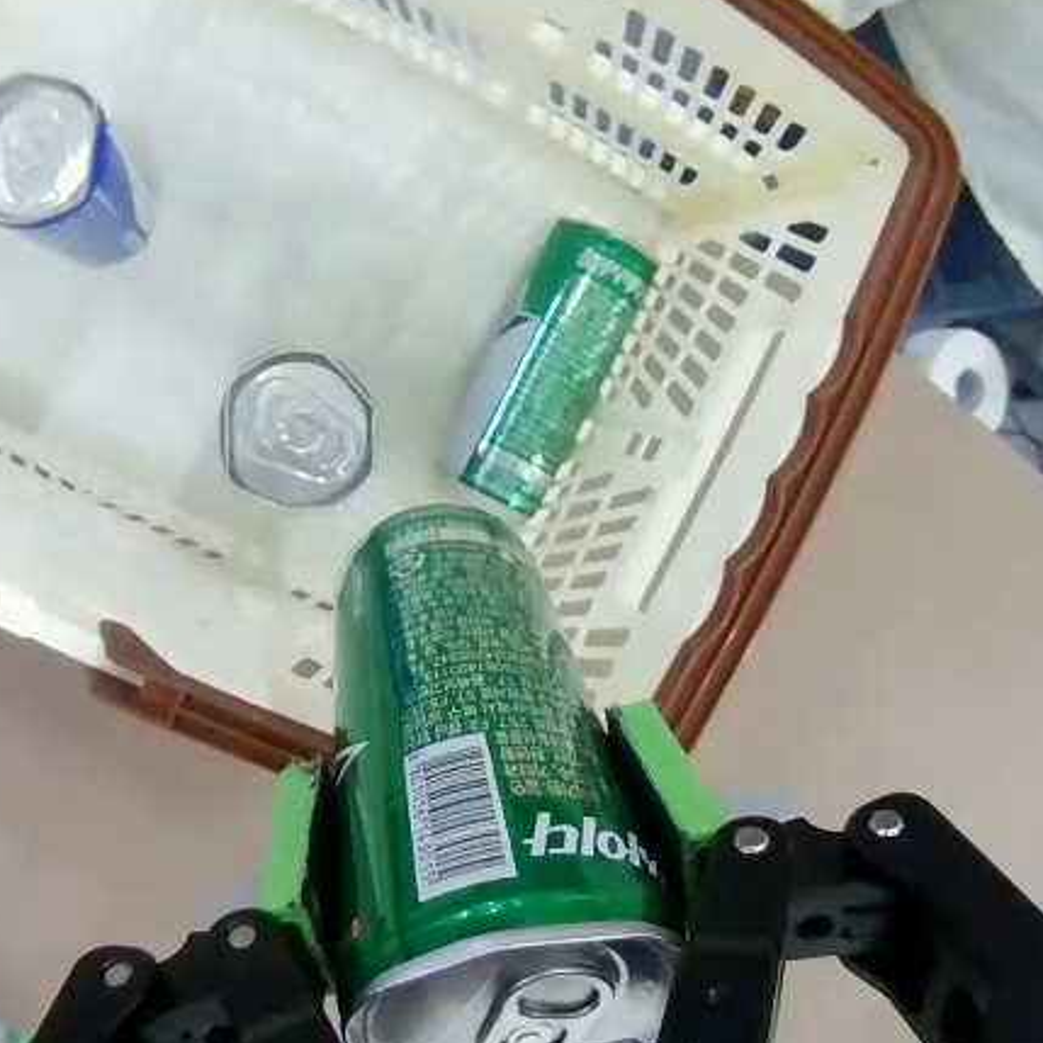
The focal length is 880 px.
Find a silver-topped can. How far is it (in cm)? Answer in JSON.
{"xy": [300, 429], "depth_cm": 28.9}
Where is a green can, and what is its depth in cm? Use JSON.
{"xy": [555, 365], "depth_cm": 37.5}
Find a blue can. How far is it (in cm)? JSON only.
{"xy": [52, 164], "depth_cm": 24.5}
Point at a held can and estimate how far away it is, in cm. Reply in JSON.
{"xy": [465, 742], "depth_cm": 12.0}
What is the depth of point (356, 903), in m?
0.107
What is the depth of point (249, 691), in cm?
23.1
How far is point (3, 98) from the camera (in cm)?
23.7
